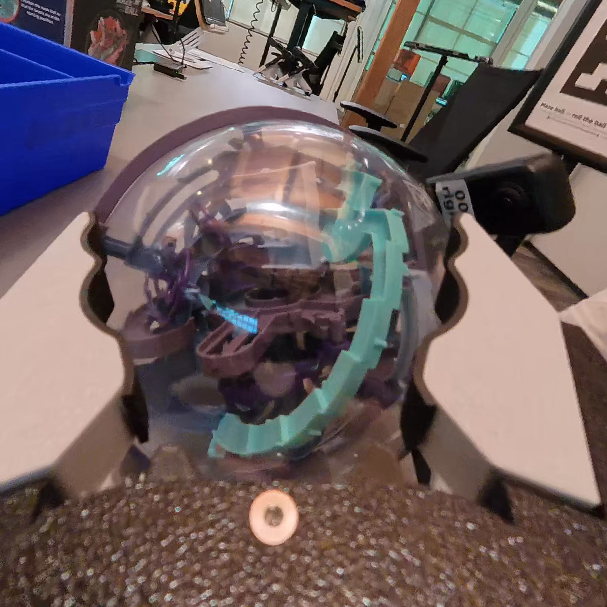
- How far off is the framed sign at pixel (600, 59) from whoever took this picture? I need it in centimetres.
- approx. 63.2 centimetres
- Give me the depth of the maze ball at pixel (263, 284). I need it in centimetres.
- approx. 12.9 centimetres
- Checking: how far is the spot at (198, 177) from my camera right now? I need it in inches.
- approx. 5.1 inches
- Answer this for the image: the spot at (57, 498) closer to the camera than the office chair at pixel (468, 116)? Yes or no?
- yes
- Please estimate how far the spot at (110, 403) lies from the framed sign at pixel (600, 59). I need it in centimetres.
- approx. 87.5 centimetres
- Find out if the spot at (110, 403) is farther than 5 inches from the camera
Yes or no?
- no
